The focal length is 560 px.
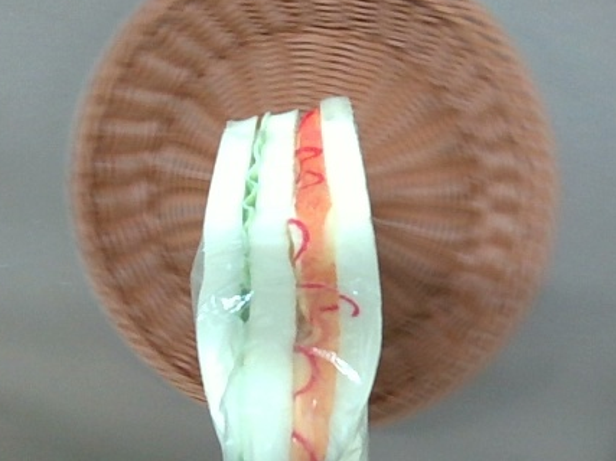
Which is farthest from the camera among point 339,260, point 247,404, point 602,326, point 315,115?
point 602,326

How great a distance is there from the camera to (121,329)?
1.208 feet

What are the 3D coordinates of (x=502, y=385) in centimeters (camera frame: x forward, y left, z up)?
(38.4, -13.8, -11.0)

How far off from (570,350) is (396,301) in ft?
0.415

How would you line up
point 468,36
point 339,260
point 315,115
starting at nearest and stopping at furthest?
point 339,260
point 315,115
point 468,36

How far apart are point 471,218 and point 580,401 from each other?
155mm

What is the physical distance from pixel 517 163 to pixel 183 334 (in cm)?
24.3

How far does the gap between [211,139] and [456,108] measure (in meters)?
0.163

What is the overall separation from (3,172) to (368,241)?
36.7 centimetres

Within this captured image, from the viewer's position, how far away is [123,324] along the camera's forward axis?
14.48 inches

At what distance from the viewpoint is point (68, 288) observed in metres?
0.431

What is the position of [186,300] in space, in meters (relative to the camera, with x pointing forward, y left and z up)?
(0.400, 0.086, -0.050)

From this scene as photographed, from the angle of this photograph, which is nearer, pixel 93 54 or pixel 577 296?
pixel 577 296

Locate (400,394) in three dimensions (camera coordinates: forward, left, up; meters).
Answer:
(0.350, -0.059, -0.105)

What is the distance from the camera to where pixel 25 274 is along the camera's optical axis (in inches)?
17.13

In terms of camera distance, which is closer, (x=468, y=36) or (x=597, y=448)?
(x=468, y=36)

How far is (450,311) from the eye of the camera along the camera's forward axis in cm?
35.5

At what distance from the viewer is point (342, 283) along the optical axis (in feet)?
0.483

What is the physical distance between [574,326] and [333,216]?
0.929 feet

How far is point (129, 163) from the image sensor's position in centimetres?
38.0

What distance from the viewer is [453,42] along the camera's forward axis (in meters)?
0.325

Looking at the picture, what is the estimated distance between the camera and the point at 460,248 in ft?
1.188

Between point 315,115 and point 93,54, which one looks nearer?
point 315,115
